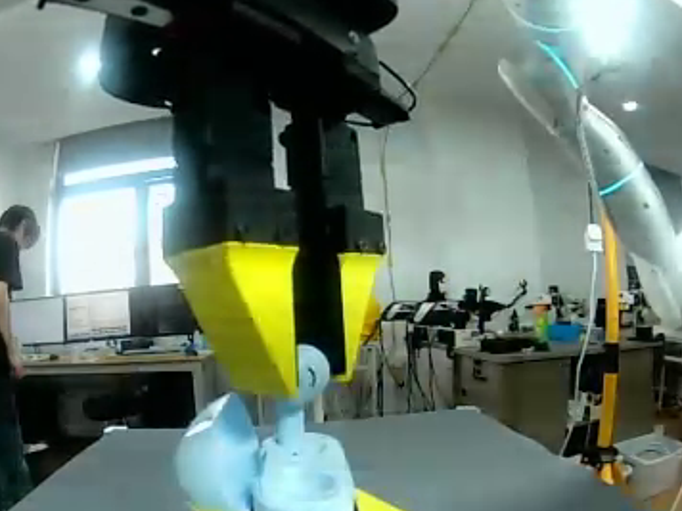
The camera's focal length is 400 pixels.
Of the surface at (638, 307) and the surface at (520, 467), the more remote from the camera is the surface at (638, 307).
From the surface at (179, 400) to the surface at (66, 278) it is 1.57m.
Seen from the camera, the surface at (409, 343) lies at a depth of 2.23m.
